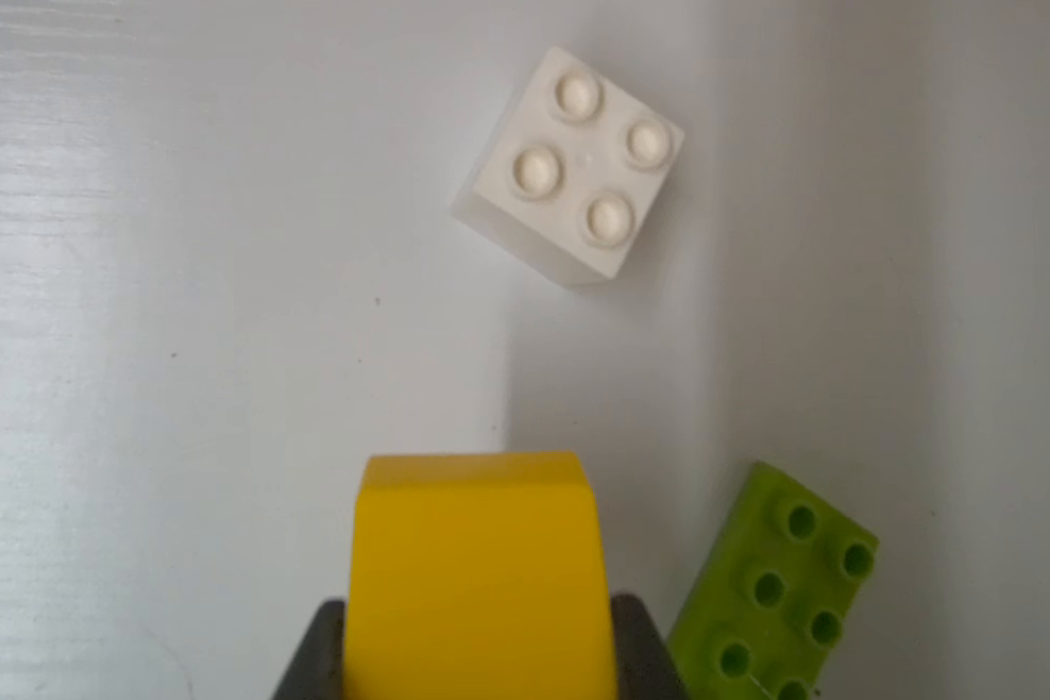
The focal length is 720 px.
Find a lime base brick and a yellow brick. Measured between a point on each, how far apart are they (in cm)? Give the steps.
Lime base brick: at (756, 633), depth: about 15.8 cm
Yellow brick: at (479, 664), depth: about 8.1 cm
Gap in the image plane: about 7.2 cm
Depth gap = 15.8 - 8.1 = 7.7 cm
Straight-line distance = sqrt(gap in the image plane^2 + depth gap^2) = sqrt(7.2^2 + 7.7^2) = 10.5 cm
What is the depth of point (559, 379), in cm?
16.5
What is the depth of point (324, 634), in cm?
8.7
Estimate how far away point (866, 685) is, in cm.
17.3
